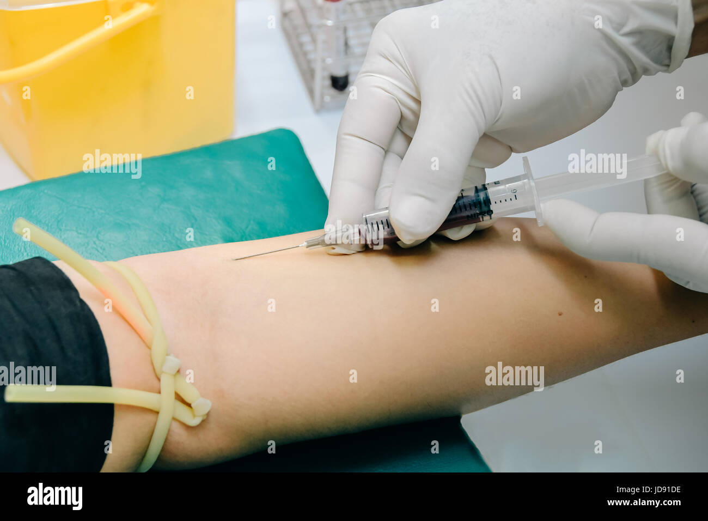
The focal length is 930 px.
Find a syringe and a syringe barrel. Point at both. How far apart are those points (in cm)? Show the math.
Syringe: at (496, 201), depth ≈ 35.5 cm
Syringe barrel: at (467, 207), depth ≈ 35.9 cm
Offset in the image plane ≈ 1.1 cm
Depth offset = 35.9 - 35.5 = 0.4 cm
Distance = √(offset in the image plane² + depth offset²) = √(1.1² + 0.4²) = 1.2 cm
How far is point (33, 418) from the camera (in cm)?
29.7
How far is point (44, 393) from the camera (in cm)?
29.0
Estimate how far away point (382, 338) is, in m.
0.34
